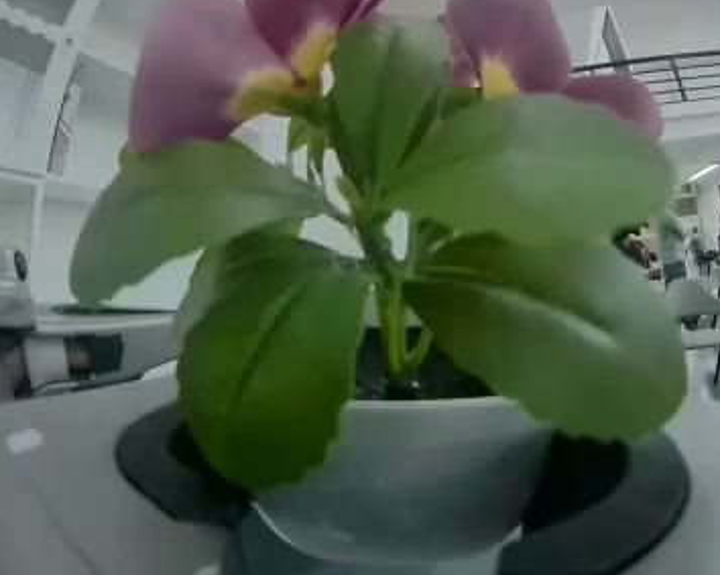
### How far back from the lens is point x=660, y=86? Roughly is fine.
225 centimeters

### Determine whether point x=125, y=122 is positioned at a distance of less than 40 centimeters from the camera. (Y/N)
N

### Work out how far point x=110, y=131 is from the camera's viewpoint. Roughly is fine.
77 centimeters

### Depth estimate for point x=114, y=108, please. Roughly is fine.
75 centimeters

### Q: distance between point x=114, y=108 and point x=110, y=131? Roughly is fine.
8 centimeters

